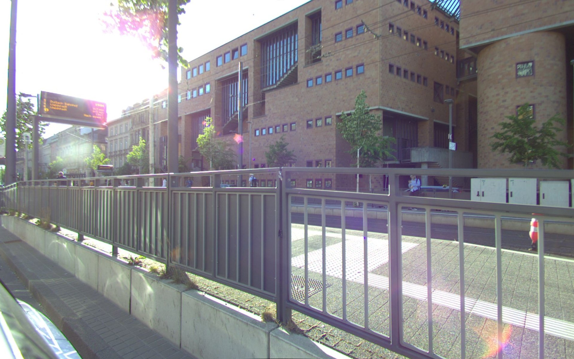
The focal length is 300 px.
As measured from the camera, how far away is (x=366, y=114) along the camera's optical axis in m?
14.2

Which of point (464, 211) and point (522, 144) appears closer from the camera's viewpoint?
point (464, 211)

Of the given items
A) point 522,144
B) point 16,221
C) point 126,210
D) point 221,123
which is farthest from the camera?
point 221,123

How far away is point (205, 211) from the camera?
15902 mm

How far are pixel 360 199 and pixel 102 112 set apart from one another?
11.2 metres

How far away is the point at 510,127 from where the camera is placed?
65.2ft

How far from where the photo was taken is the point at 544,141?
18.8 meters

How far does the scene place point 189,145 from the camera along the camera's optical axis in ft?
166

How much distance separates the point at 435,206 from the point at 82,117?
13657mm

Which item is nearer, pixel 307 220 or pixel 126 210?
pixel 126 210

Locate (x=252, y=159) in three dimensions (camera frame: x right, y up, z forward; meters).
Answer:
(-3.95, 2.41, 38.64)

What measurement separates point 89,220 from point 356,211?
989 cm

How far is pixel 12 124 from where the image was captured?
14283 millimetres

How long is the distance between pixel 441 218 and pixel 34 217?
11562 mm

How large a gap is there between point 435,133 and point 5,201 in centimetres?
3804

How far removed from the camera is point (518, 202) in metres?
11.0

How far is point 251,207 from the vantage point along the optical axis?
1641cm

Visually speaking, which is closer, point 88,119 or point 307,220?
point 88,119

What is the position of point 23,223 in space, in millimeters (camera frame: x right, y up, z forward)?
(-6063, -1031, 6989)

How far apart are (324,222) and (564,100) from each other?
24292 millimetres

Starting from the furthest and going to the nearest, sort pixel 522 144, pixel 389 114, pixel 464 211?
pixel 389 114, pixel 522 144, pixel 464 211

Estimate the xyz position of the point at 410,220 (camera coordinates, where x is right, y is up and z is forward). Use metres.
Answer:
(4.63, -1.48, 10.80)

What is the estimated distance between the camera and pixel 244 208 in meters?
16.8
